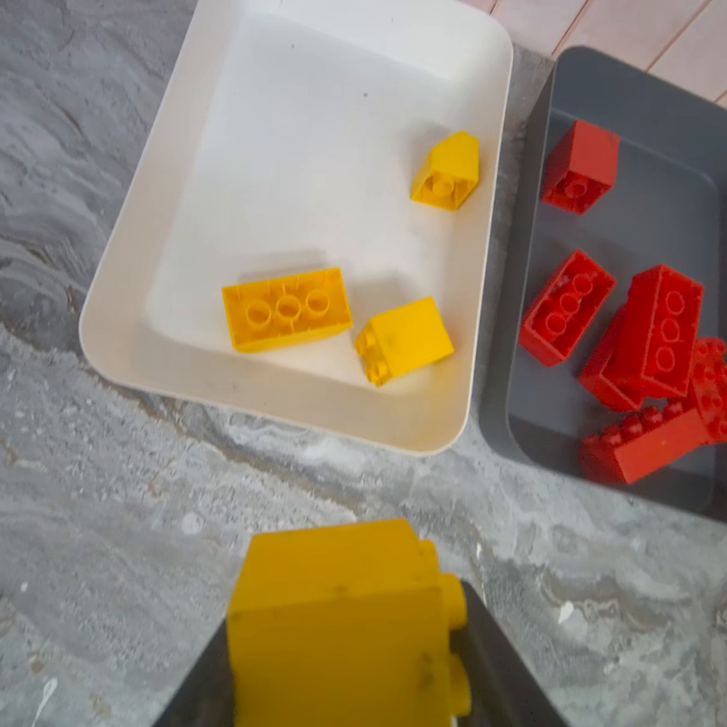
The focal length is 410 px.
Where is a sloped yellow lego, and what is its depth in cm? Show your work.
Position in the image: (448, 175)
Edges: (426, 158), (475, 187)
Size in the image = √((475 - 426)² + (187 - 158)²) = 57 px
Physical size ≈ 3.5 cm
Distance = focal length × physical size / size in the image = 410 × 3.5 / 57 = 25.2 cm
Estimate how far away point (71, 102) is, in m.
0.243
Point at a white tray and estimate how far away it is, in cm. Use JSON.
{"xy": [315, 94], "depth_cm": 27.3}
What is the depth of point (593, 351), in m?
0.273
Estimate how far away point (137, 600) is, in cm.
19.9
